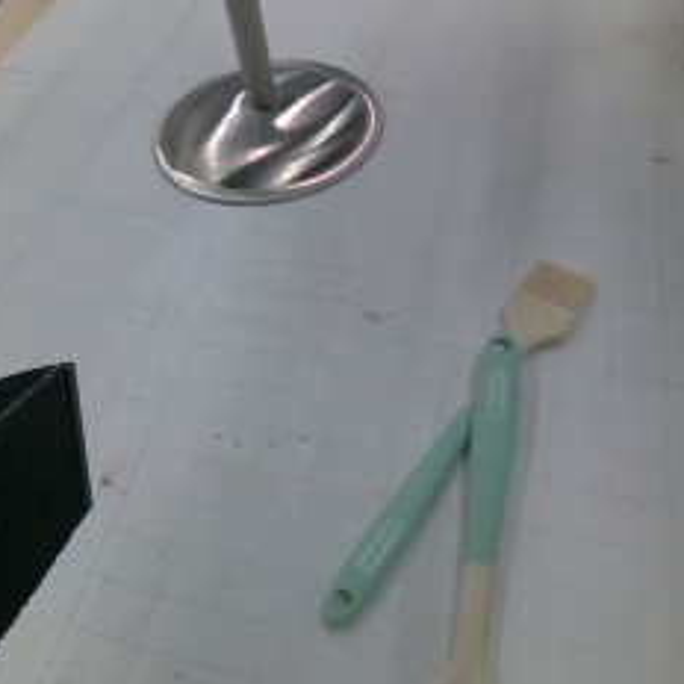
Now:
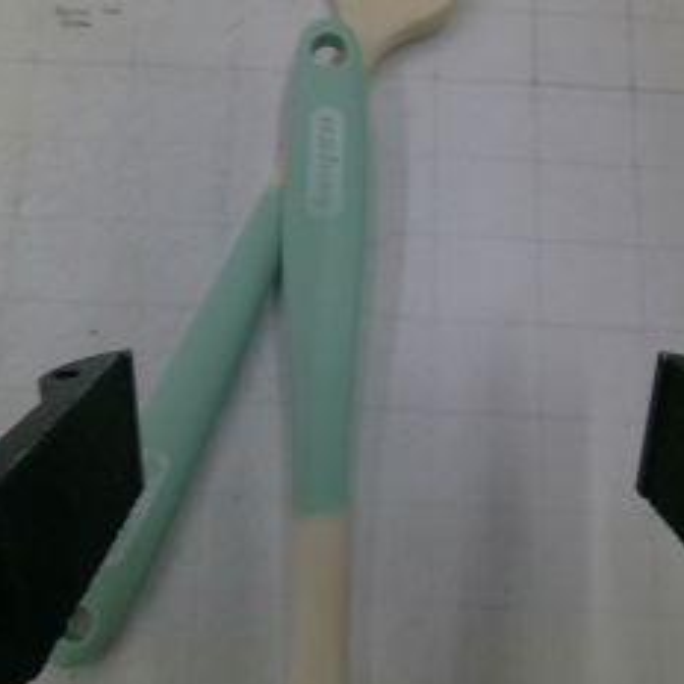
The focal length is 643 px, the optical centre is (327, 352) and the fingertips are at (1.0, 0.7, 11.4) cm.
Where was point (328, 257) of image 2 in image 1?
[494, 440]
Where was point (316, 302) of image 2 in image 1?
[486, 461]
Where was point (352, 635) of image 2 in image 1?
[490, 644]
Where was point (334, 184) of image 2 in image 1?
[500, 405]
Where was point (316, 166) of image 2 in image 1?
[492, 396]
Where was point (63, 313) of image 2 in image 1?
[352, 450]
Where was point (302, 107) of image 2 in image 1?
[485, 369]
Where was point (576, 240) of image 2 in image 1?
[630, 454]
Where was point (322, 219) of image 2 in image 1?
[493, 421]
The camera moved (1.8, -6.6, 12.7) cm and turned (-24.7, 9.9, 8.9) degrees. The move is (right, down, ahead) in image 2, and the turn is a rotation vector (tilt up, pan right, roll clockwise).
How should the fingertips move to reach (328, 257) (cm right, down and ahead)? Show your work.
Match in image 1: (494, 440)
Lens distortion: small
Without the rotation = (494, 440) rotated by (24.7, -9.9, -8.9) degrees = (372, 139)
Disparity in y = 139 - 257 = -118 px
Pixels from centre = 139 - 352 = -213 px
Depth = (focal length * move down - pixels from centre * move ahead) / disparity = (643 * (-6.6) - (-213) * 12.7) / (-118) = (-4243.8 - (-2705.1)) / (-118) = -1538.7 / (-118) = 13.0 cm
Right of the camera = (x - centre x) * depth / focal length = (328 - 327) * 13.0 / 643 = 0.0 cm
Down from the camera = (y - centre y) * depth / focal length = (257 - 352) * 13.0 / 643 = -1.9 cm
From the fingertips = (right, down, depth) - fingertips = (0.0, -1.9, 13.0) - (1.0, 0.7, 11.4) = (-1.0, -2.6, 1.6) cm
Between the fingers? no
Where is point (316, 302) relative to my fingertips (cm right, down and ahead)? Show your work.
Match in image 1: (486, 461)
Lens distortion: small
Without the rotation = (486, 461) rotated by (24.7, -9.9, -8.9) degrees = (366, 162)
Disparity in y = 162 - 302 = -140 px
Pixels from centre = 162 - 352 = -190 px
Depth = (focal length * move down - pixels from centre * move ahead) / disparity = (643 * (-6.6) - (-190) * 12.7) / (-140) = (-4243.8 - (-2413)) / (-140) = -1830.8 / (-140) = 13.1 cm
Right of the camera = (x - centre x) * depth / focal length = (316 - 327) * 13.1 / 643 = -0.2 cm
Down from the camera = (y - centre y) * depth / focal length = (302 - 352) * 13.1 / 643 = -1.0 cm
From the fingertips = (right, down, depth) - fingertips = (-0.2, -1.0, 13.1) - (1.0, 0.7, 11.4) = (-1.2, -1.7, 1.7) cm
Between the fingers? no
